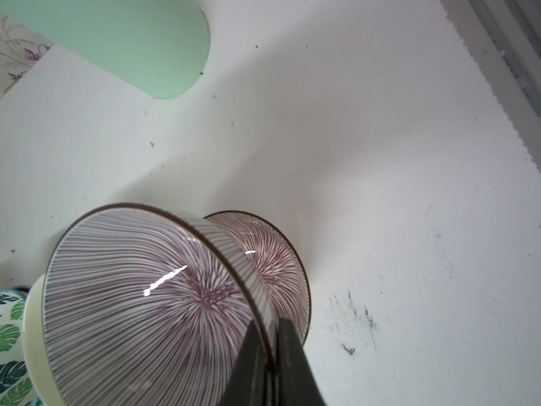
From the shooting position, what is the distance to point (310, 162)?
8.15 inches

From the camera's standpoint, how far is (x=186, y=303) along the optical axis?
137 mm

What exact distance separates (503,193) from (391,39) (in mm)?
139

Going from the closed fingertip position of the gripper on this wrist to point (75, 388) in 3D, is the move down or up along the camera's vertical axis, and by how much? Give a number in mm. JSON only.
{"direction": "down", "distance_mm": 36}

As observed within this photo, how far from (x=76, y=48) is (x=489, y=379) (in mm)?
387

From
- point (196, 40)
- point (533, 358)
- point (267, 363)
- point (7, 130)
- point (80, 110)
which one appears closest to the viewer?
point (267, 363)

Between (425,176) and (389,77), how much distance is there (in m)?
0.081

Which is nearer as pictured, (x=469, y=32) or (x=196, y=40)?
(x=469, y=32)

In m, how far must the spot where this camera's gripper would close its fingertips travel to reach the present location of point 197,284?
0.059

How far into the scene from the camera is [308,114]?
208mm

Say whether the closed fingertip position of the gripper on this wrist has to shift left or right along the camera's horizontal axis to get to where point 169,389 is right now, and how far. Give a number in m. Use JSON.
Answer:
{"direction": "left", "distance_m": 0.054}

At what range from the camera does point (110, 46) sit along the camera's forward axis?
0.177 m

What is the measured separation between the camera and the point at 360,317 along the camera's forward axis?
0.632ft

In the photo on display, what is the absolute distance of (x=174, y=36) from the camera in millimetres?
202

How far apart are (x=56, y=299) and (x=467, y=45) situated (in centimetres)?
30.9

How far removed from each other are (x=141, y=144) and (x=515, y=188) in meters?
0.347

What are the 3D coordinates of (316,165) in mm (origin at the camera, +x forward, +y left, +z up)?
(205, -41, 32)

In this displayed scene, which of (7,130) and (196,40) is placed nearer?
(196,40)

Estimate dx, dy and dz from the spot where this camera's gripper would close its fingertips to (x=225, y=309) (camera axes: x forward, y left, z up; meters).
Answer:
(0.034, 0.025, -0.007)

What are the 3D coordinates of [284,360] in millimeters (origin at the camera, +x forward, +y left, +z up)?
(71, -4, -46)

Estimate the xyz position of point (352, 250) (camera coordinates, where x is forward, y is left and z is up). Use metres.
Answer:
(0.195, -0.070, -0.037)

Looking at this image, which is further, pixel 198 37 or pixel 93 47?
pixel 198 37

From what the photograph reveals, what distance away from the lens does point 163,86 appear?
0.769 feet

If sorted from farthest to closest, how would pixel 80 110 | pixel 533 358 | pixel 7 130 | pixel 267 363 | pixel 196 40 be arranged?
pixel 7 130
pixel 80 110
pixel 196 40
pixel 533 358
pixel 267 363

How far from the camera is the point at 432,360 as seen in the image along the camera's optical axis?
177mm

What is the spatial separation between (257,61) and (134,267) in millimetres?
202

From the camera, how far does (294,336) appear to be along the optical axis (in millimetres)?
83
